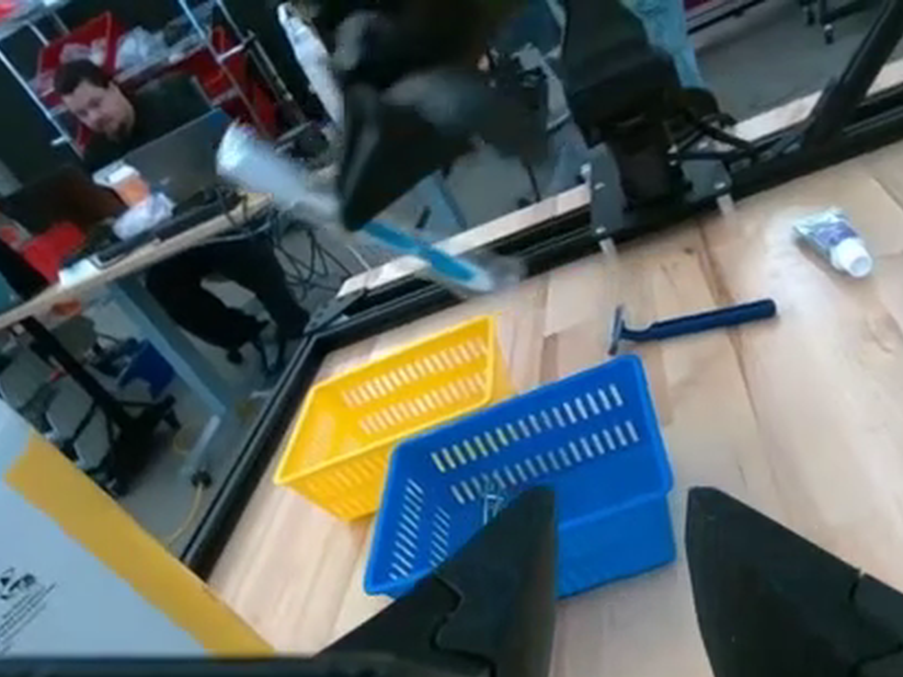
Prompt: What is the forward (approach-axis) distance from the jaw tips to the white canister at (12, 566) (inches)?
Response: 4.8 in

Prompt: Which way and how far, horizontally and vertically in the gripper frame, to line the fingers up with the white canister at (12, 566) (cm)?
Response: left by 21.1 cm; down by 8.9 cm

